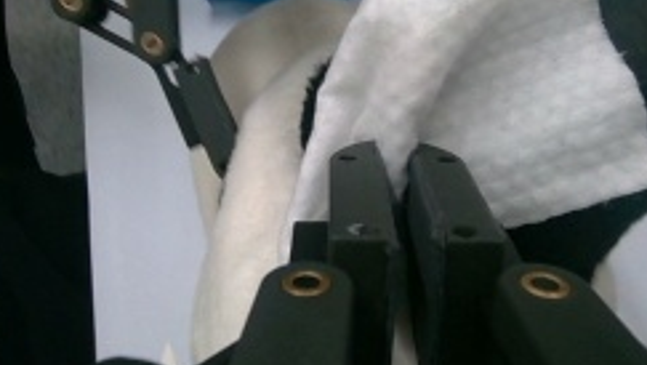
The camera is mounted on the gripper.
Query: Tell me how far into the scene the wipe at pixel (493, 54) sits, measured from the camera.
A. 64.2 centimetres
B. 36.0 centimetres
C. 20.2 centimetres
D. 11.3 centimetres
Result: D. 11.3 centimetres
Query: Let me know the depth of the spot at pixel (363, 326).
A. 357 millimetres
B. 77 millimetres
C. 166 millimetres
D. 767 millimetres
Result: B. 77 millimetres
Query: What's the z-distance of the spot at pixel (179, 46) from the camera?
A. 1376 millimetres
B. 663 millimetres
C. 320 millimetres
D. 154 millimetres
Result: D. 154 millimetres
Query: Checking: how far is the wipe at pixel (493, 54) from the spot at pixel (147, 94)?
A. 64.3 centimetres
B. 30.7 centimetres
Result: B. 30.7 centimetres
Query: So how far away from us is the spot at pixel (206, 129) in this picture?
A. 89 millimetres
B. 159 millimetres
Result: B. 159 millimetres
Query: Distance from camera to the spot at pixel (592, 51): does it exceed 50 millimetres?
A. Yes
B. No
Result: A. Yes
